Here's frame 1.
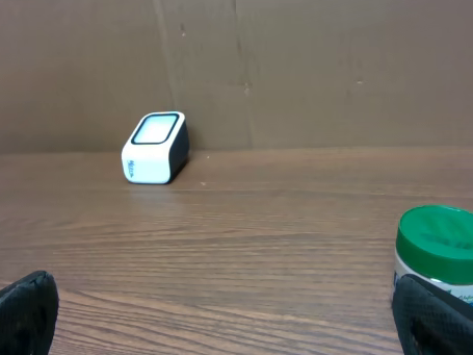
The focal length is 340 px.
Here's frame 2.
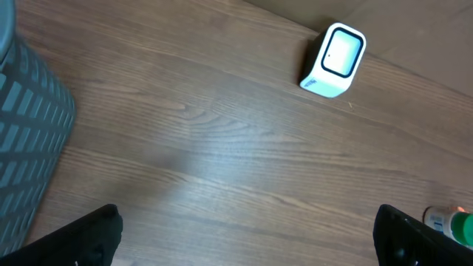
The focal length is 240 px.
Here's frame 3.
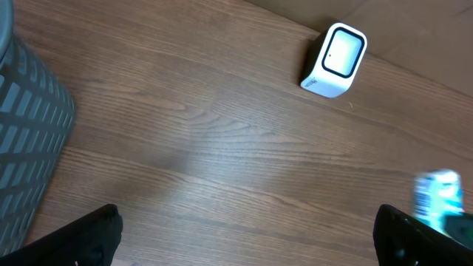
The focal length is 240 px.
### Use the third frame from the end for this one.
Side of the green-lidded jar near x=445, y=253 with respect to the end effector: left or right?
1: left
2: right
2: right

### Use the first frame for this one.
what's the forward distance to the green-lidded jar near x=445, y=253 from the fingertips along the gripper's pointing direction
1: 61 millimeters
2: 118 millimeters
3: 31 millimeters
2: 118 millimeters

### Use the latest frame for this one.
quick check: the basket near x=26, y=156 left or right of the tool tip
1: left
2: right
1: left

